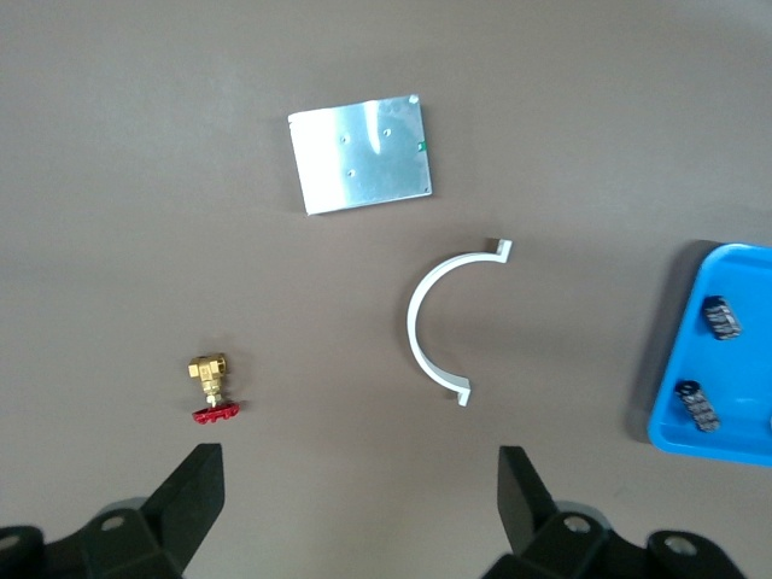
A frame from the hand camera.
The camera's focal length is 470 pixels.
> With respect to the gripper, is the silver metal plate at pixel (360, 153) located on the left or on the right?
Pretty sure it's left.
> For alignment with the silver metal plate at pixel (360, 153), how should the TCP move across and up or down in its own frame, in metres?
The gripper should go 0.020 m left and 0.176 m up.
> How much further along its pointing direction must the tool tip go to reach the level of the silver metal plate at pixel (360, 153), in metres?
0.322 m ahead.
